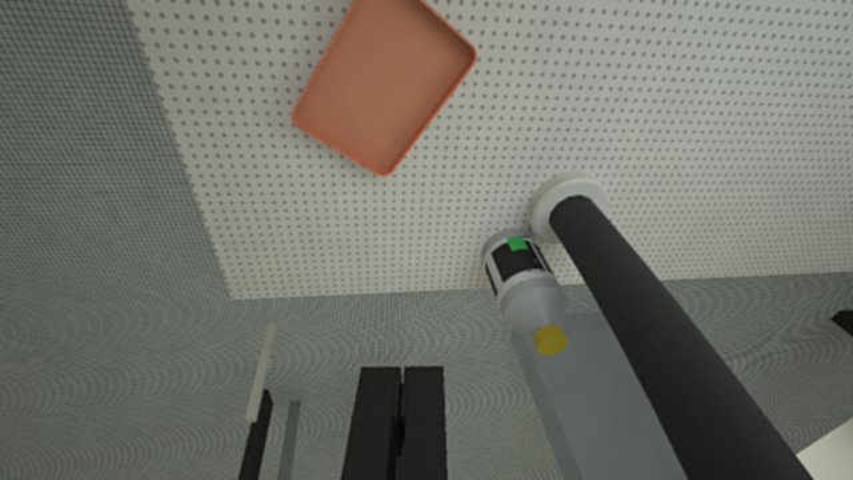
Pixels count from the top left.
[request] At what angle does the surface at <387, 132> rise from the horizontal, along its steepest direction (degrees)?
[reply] 0 degrees
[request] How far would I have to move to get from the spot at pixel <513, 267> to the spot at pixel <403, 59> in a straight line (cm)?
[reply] 23.2 cm
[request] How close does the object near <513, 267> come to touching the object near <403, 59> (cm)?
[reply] 15.4 cm
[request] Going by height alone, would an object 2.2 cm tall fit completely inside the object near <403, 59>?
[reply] nope
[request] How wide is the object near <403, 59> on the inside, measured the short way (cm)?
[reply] 10.0 cm
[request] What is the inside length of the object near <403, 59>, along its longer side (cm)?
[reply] 13.8 cm
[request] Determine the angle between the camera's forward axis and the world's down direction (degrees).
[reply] 39 degrees
